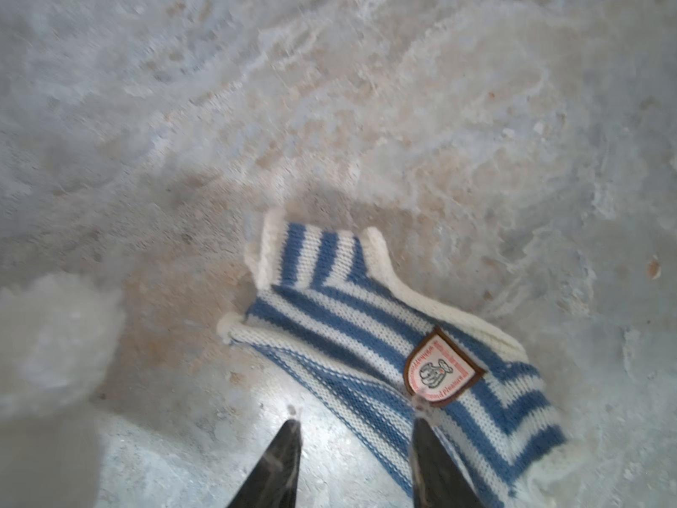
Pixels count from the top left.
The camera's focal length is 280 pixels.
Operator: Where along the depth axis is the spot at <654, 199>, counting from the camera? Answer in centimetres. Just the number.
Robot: 14.8
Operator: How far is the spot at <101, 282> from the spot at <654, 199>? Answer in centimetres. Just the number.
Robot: 32.1
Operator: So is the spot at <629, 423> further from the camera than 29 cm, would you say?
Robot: Nope
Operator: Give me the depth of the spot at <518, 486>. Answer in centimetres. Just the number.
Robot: 13.0
